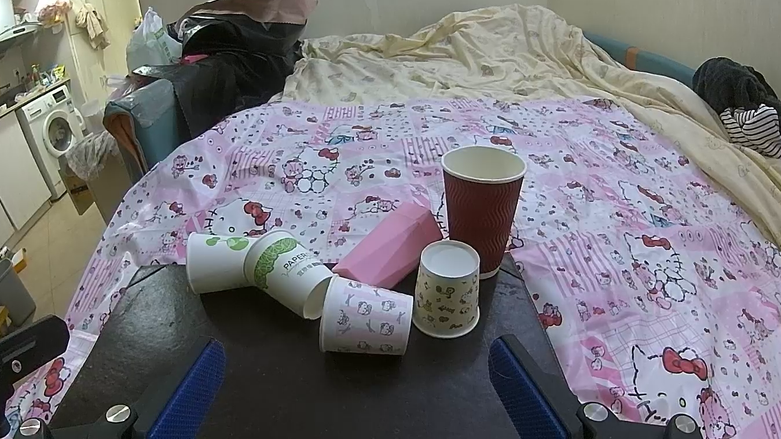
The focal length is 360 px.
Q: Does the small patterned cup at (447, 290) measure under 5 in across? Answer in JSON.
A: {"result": true}
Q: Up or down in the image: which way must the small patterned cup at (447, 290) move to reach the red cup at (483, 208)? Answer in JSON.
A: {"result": "up"}
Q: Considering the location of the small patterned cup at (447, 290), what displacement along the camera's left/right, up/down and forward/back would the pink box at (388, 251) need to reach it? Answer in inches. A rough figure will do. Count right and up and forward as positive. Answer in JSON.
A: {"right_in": 2, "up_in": -1, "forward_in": -2}
